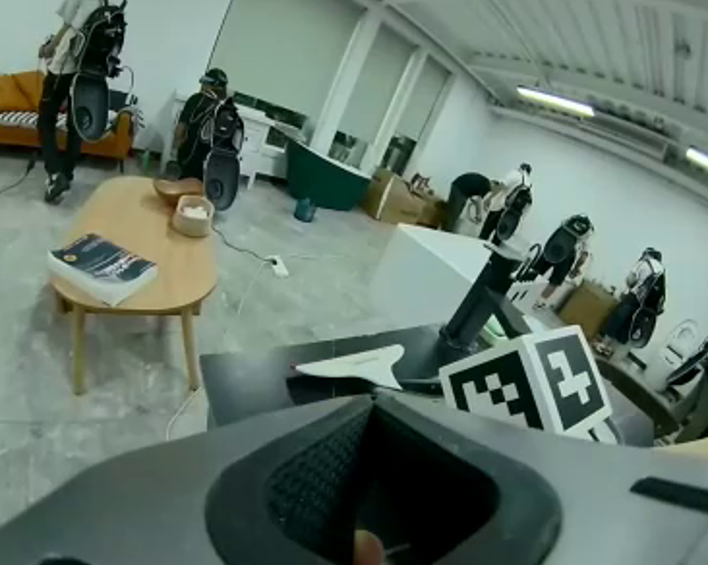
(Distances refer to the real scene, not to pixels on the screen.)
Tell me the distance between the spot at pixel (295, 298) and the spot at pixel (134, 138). 2.58 m
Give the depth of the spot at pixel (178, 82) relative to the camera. 2.35 m
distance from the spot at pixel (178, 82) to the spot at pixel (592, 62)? 4.41 m
